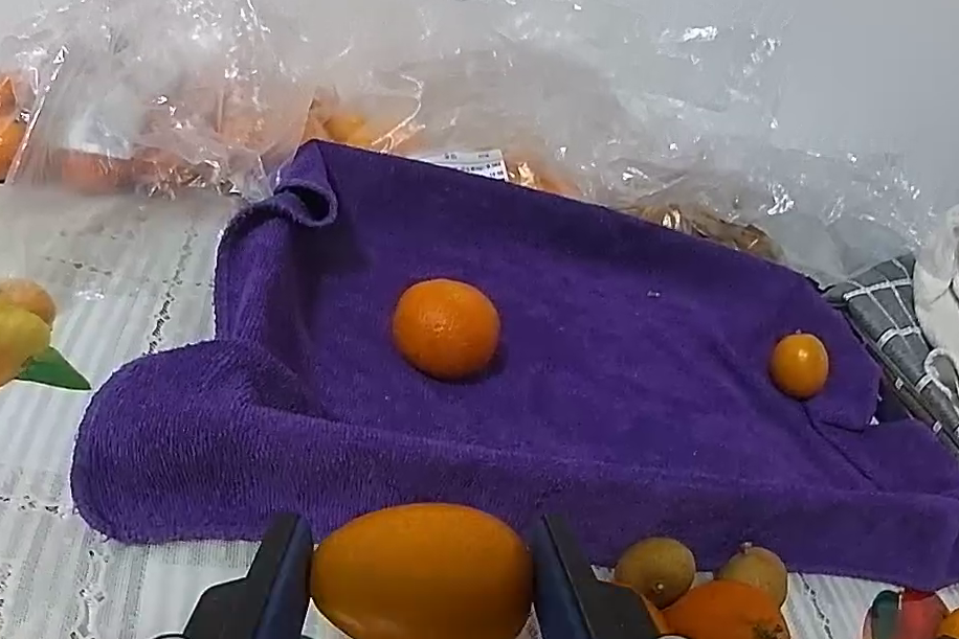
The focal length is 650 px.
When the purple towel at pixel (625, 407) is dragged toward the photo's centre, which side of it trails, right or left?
right
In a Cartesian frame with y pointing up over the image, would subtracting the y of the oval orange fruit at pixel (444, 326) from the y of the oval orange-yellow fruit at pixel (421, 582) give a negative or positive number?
negative
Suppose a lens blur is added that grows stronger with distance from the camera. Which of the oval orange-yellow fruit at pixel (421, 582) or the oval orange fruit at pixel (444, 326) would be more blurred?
the oval orange fruit
